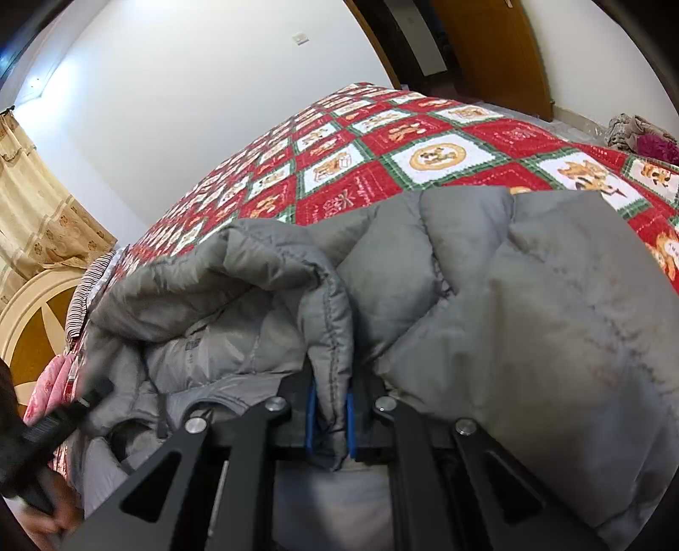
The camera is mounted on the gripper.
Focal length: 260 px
What is the depth value of the jacket at (488, 322), in metres? A rough figure will do.
approx. 0.08 meters
Who is nearer to the camera, the wall at (178, 110) or the bed at (429, 157)?
the bed
Not the pixel distance, the real one: how far is the jacket at (488, 322) from pixel (279, 430), in metres? A rough figure will do.
approx. 0.08 meters
Tell me how far into the scene pixel (202, 239) sits, measured from the camera. Report lengths in metres. A rough figure will do.
approx. 0.36 meters
Please tell me the depth of pixel (404, 138) as seen from the camera. Report lengths in metres. A rough figure will do.
approx. 0.24 meters
I'd like the distance from the camera to pixel (248, 347). Report lengths in metres. A rough figure will do.
approx. 0.13 meters
What's the camera depth reading for pixel (211, 151), in metres? A rough figure will do.
approx. 1.69 meters
Between the bed at (429, 157) and the wall at (178, 110), what's the distance, in metres? A rough figure will do.
approx. 2.12 meters
